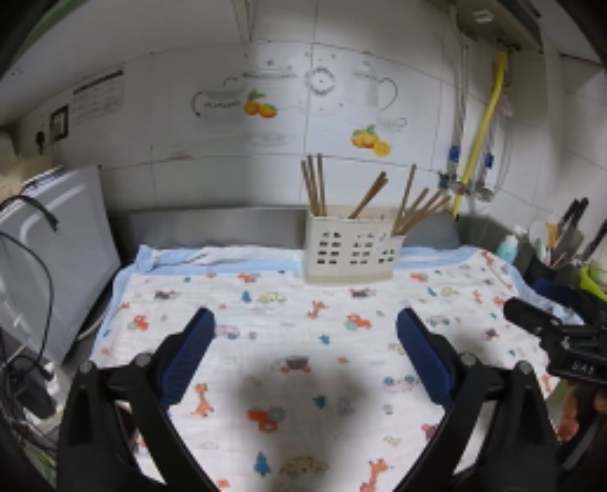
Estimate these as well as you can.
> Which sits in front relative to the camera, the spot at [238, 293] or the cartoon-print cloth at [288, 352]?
cartoon-print cloth at [288, 352]
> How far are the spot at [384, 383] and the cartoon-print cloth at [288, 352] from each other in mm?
146
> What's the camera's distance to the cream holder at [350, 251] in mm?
422
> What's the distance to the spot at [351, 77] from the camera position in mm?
390
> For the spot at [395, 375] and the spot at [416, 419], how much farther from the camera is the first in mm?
68
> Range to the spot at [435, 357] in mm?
71
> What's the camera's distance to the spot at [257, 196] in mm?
489
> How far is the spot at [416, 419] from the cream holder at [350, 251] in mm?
306
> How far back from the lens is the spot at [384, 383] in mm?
269
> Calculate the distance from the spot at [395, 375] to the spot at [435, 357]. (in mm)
266
